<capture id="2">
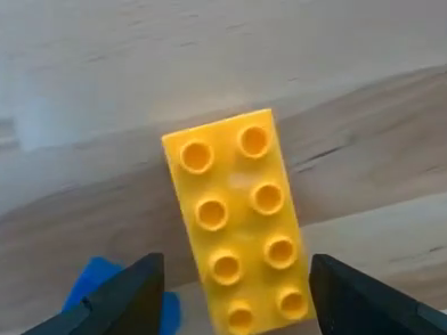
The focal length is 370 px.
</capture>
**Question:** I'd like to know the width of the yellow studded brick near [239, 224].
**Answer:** Something like 0.031 m.

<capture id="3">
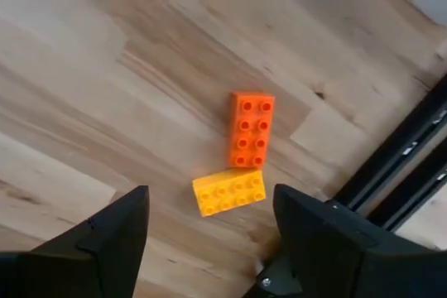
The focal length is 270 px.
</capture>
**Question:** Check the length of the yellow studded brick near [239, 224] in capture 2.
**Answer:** Best guess, 0.063 m.

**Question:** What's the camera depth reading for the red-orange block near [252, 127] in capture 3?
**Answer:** It's about 0.229 m away.

